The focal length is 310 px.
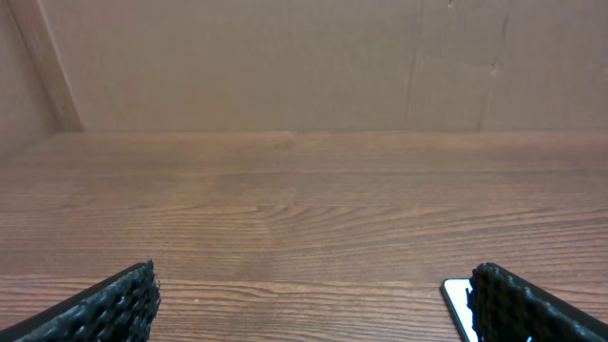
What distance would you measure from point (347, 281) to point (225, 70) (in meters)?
0.45

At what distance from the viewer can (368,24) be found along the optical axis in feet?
1.73

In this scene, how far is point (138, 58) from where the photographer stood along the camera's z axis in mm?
566

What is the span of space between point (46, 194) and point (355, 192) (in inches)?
17.45

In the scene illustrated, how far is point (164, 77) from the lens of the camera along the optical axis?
581 mm

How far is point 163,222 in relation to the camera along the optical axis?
377 millimetres

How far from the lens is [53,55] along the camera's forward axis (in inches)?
22.45

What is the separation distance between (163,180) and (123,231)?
4.47 inches

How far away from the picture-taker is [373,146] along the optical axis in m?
0.55

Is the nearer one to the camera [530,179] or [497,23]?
[530,179]

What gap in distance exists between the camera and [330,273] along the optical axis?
0.997 feet

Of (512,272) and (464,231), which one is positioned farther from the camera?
(464,231)

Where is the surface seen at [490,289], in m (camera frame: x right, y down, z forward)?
(0.046, 0.029, 0.076)

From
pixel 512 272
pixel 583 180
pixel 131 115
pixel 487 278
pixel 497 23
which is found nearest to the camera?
pixel 487 278

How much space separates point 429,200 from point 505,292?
0.35m

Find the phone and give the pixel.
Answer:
(457, 299)

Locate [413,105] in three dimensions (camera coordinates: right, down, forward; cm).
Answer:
(20.7, -12.7, 59.0)

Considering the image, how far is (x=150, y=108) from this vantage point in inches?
24.10
